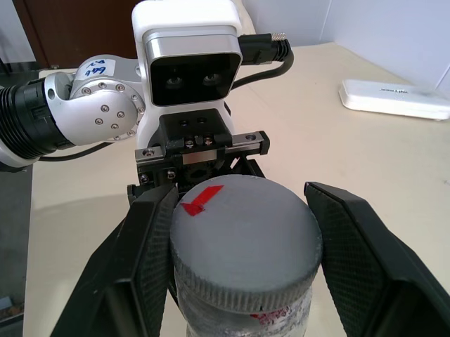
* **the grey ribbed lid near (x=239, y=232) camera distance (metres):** 0.084
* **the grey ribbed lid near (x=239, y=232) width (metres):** 0.044
